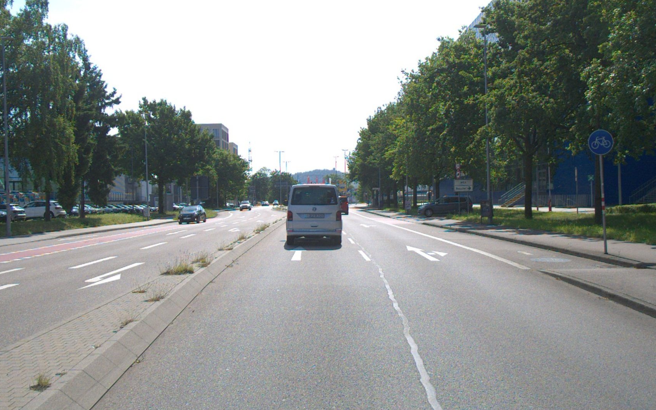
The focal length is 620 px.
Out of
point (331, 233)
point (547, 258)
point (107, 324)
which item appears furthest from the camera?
point (331, 233)

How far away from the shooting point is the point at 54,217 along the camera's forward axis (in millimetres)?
44768

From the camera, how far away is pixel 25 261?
59.6 ft

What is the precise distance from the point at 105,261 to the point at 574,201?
5866 cm

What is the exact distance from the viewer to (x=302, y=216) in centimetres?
1962

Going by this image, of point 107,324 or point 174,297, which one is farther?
point 174,297

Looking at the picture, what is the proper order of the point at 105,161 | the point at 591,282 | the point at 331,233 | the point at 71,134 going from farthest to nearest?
the point at 105,161 → the point at 71,134 → the point at 331,233 → the point at 591,282

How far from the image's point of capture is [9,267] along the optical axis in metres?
16.2

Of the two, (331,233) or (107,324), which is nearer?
(107,324)

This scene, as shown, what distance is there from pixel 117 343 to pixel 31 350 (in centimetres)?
73

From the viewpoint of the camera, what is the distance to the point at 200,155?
3035 inches

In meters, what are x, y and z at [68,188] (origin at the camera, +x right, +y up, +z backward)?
(-18.07, 1.11, -43.49)

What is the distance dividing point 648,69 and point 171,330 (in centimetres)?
1629

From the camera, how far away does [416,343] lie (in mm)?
6572

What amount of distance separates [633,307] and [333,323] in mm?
4474

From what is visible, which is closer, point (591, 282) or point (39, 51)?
point (591, 282)

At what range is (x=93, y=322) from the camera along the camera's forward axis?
6.81 meters

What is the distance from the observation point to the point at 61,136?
38.0 meters

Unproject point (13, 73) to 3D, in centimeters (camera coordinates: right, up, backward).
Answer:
(-1797, 714, -3550)

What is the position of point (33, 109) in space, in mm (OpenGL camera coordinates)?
(-16878, 5197, -35638)

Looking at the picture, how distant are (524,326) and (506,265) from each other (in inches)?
269

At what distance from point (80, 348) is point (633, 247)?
1484 cm

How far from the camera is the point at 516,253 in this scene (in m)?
16.8
